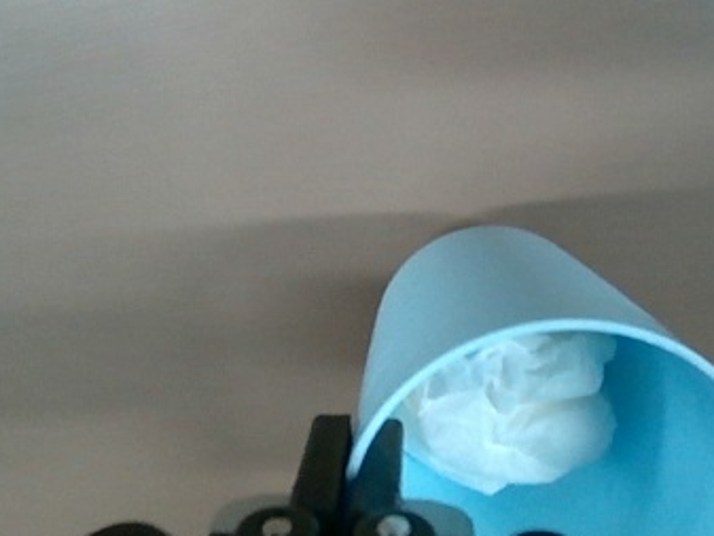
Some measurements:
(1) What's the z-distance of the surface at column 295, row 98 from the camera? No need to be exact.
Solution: approximately 23 centimetres
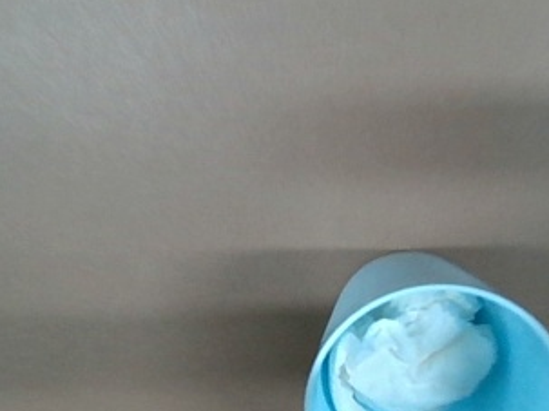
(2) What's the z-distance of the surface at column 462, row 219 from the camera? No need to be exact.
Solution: approximately 27 centimetres
